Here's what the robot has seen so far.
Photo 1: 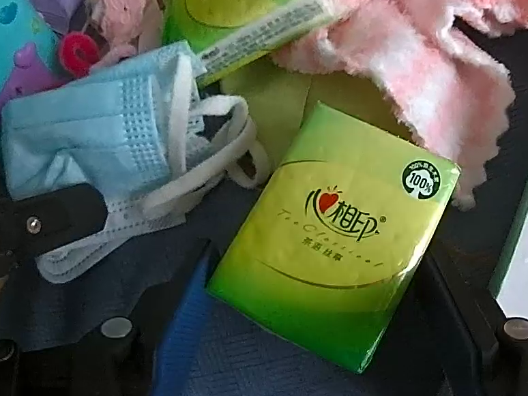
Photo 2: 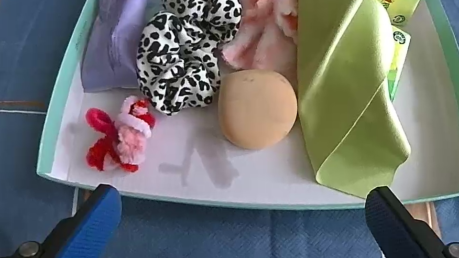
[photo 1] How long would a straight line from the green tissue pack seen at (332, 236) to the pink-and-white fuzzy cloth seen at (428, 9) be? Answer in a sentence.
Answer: The direct distance between the green tissue pack seen at (332, 236) and the pink-and-white fuzzy cloth seen at (428, 9) works out to 8.7 cm.
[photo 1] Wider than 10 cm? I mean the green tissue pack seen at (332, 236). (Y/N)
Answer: N
